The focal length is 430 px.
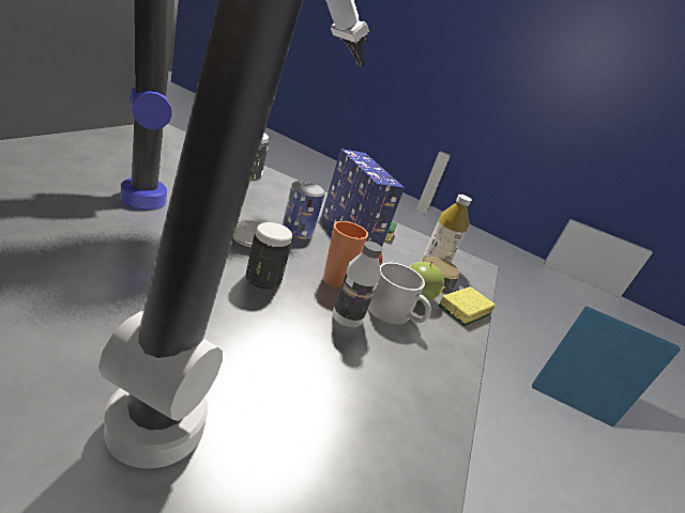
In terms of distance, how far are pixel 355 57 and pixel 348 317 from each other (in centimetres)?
56.7

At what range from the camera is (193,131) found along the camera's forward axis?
336mm

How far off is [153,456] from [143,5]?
676 millimetres

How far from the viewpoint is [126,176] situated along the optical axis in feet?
3.17

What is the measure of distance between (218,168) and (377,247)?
0.38 m

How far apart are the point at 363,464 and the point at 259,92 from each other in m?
0.42

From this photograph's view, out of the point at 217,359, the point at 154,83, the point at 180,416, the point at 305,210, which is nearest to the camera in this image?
the point at 180,416

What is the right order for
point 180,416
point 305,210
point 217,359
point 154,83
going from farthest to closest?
point 305,210, point 154,83, point 217,359, point 180,416

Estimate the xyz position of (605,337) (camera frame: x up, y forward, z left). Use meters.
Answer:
(-0.378, 2.018, -1.228)

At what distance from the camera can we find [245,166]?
1.154ft

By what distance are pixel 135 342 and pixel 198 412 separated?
0.12 metres

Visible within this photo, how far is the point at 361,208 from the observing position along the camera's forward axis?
0.91 metres

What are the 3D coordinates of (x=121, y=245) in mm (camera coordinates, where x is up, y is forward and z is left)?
(19, 740, 379)

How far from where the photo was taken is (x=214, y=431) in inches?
19.25

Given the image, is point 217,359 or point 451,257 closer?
point 217,359

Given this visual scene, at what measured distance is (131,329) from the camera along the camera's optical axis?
40.5cm

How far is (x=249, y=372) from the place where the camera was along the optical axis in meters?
0.58

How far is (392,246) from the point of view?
104.9 cm

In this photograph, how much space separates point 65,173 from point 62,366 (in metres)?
0.55

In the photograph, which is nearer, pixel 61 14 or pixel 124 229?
pixel 124 229

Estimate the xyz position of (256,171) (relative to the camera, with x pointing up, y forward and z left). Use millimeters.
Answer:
(225, 1141, 228)

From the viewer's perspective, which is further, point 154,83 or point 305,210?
point 305,210

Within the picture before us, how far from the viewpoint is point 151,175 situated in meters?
0.85
